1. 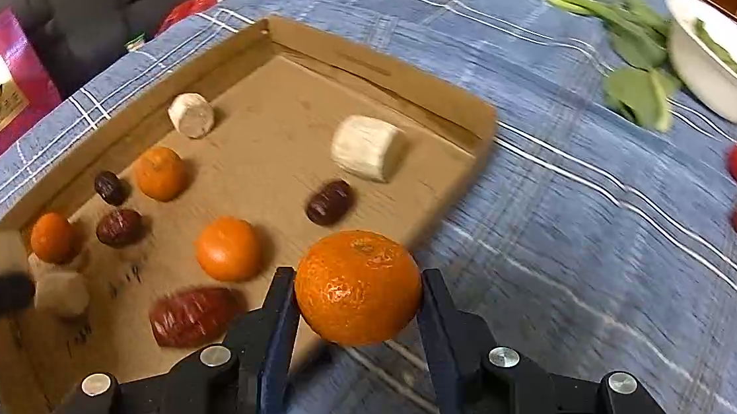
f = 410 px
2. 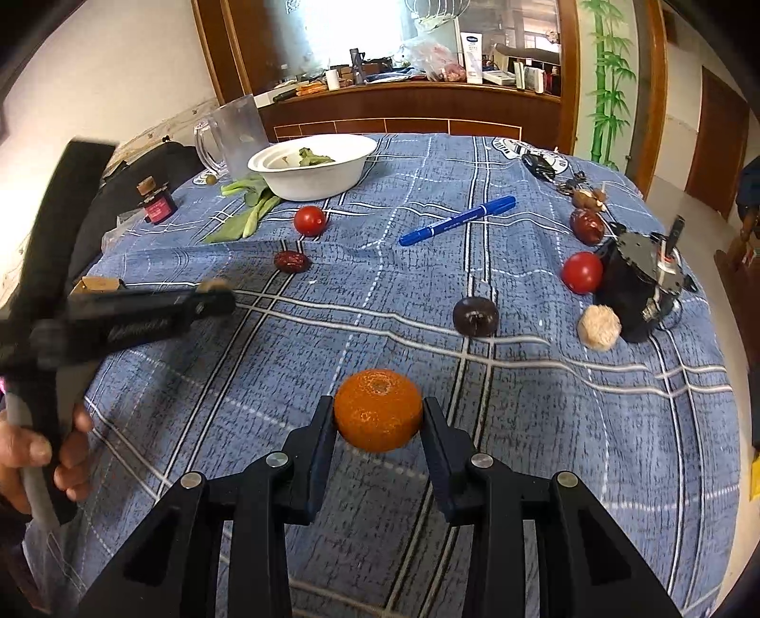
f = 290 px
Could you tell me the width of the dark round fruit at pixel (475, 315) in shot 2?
1.1in.

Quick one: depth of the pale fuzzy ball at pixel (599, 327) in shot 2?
5.4in.

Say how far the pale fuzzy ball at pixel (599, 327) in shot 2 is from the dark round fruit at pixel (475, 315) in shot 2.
3.2in.

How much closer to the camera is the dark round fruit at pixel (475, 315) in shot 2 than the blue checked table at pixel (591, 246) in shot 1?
1.4in.

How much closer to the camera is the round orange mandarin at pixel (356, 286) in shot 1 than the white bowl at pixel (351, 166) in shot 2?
6.7in.

